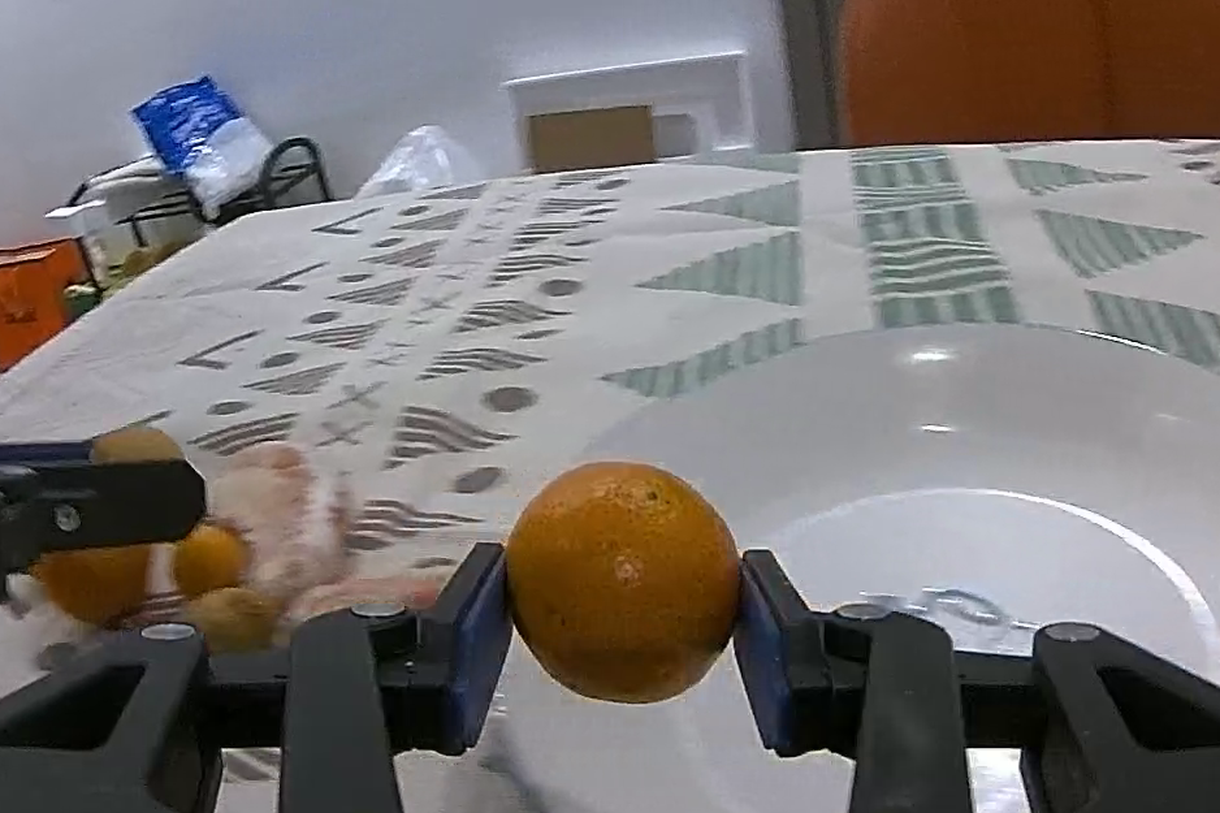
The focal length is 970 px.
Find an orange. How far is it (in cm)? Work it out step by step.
Location: (619, 559)
Endpoints: (622, 463), (622, 701)
Size in the image = 701 - 463 = 238 px
Real size ≈ 3.2 cm
Distance = focal length * real size / size in the image = 970 * 3.2 / 238 = 13.0 cm
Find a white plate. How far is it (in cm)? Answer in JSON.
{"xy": [981, 478], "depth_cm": 25.9}
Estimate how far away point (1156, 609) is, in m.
0.205
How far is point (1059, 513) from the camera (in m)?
0.242
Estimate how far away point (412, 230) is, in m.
0.558
